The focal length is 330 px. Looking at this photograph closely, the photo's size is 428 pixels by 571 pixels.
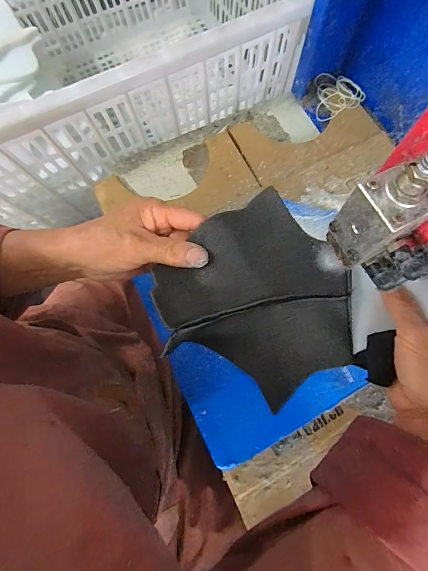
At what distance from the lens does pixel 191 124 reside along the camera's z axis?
0.592m

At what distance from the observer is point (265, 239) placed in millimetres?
301

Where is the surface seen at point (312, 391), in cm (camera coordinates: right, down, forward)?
(13.1, 13.6, 44.8)

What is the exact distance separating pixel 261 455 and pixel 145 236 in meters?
0.315

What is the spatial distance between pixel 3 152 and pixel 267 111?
16.46 inches

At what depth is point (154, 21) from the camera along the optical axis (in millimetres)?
863

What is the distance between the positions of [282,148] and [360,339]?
37.8 centimetres

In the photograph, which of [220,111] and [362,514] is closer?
[362,514]

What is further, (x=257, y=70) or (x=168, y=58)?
(x=257, y=70)

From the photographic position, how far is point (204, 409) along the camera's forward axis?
0.450 metres

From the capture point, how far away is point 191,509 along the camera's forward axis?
479 millimetres

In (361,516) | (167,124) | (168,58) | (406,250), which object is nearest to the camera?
(406,250)

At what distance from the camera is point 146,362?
0.507 metres

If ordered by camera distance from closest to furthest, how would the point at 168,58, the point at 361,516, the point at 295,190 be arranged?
1. the point at 361,516
2. the point at 168,58
3. the point at 295,190

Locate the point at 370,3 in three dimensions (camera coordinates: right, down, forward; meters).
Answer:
(0.221, -0.399, 0.414)

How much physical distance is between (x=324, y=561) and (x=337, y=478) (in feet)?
0.179

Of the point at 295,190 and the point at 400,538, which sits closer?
the point at 400,538

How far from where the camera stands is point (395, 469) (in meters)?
0.236

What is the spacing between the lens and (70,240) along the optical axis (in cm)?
29.2

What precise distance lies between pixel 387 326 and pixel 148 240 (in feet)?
0.713

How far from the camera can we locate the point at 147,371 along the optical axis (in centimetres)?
49.9

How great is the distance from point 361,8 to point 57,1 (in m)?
0.731

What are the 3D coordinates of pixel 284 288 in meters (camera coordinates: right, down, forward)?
(0.063, 0.001, 0.289)
